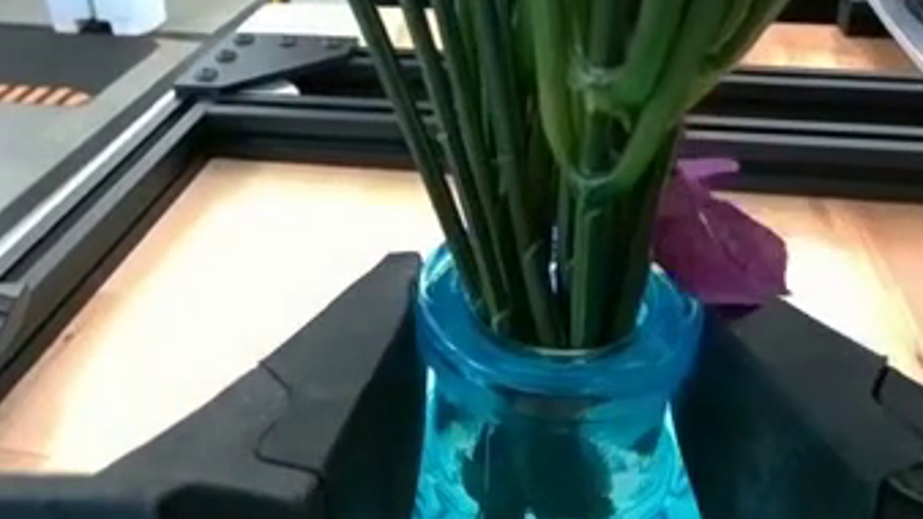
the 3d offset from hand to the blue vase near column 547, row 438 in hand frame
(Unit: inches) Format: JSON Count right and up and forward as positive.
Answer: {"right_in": -0.1, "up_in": -0.1, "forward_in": -1.0}
